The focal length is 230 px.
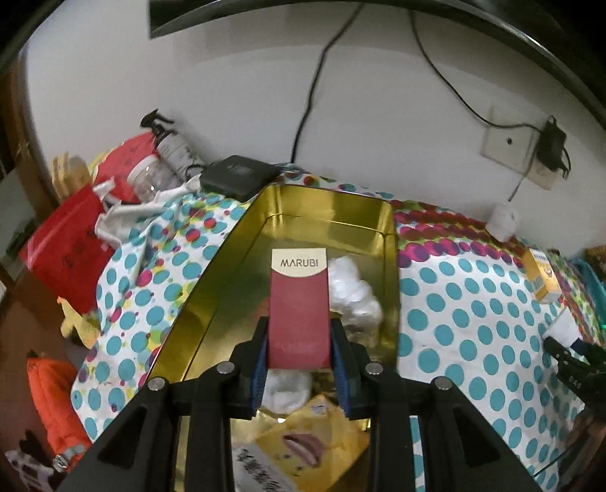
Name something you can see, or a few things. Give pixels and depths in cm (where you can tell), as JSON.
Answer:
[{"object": "clear bottle", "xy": [151, 178]}, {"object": "yellow box", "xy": [310, 442], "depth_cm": 10.4}, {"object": "open gold tin", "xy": [333, 204], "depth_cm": 27.8}, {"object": "dark red MARUBI box", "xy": [299, 306], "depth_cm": 10.9}]

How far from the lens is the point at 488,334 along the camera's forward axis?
0.605 feet

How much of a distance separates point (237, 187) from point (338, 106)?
201 mm

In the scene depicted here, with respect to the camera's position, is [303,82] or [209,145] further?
[209,145]

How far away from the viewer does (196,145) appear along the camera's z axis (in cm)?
41.7

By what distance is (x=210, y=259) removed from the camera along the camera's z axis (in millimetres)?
264

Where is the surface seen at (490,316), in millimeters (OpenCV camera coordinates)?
(226, 66, 199)

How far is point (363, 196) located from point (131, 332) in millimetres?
305

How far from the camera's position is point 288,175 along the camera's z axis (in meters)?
0.383

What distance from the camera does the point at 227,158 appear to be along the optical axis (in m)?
0.423

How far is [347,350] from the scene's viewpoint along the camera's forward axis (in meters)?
0.089

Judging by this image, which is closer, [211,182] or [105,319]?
[105,319]

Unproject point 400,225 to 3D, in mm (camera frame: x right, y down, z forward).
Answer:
(143, -50, 304)

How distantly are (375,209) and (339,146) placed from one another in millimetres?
148

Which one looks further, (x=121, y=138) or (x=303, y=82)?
(x=121, y=138)

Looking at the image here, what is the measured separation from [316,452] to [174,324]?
12.8cm

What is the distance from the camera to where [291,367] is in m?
0.093

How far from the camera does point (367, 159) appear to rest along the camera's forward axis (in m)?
0.339
